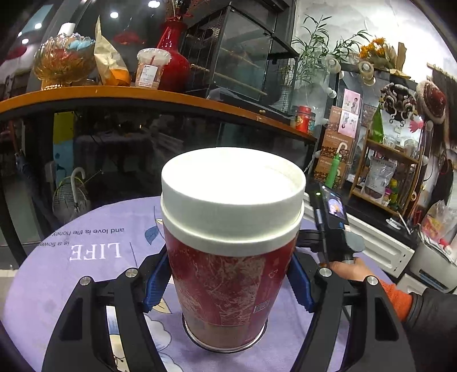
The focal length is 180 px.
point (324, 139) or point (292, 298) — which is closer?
point (292, 298)

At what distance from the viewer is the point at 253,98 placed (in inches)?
29.36

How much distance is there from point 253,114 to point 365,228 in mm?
664

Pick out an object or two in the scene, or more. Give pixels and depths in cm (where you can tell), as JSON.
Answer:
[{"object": "purple flowered tablecloth", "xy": [86, 271]}, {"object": "red vase", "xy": [173, 60]}, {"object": "white lid", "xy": [231, 238], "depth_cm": 5.8}, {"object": "orange-edged counter", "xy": [143, 96], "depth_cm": 34.2}]

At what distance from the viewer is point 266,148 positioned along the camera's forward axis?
4.457 ft

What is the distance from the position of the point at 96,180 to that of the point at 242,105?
68.1 cm

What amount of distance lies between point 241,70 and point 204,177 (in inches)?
33.94

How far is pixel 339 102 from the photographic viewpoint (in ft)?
2.823

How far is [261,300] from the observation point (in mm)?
79

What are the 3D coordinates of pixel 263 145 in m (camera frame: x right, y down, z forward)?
(0.278, -0.374, 1.349)

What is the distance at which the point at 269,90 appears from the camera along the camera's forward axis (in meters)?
1.122

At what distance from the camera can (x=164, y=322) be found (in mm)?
163

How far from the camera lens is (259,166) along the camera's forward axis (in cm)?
8.5

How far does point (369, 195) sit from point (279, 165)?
95.0cm

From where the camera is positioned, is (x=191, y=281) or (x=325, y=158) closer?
(x=191, y=281)

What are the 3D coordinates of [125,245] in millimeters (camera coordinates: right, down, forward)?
(-187, 96, 267)

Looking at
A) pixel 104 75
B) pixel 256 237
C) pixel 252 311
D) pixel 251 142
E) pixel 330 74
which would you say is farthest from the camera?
pixel 251 142

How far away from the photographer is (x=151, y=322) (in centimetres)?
15.6
